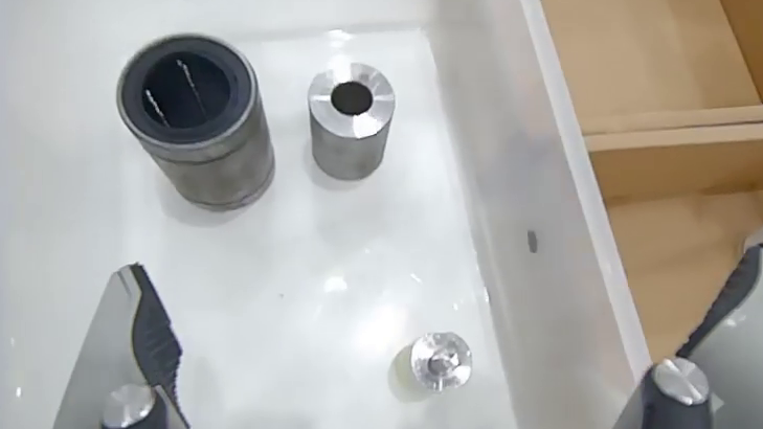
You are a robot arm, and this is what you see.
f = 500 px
Please, the length of the steel bush? Round it. Around 6 cm.
Is the steel bush small enough across to fit a 5 cm opening? Reply YES or NO. YES.
Checking: how far is the steel bush from my camera right now? Round it. Around 22 cm.
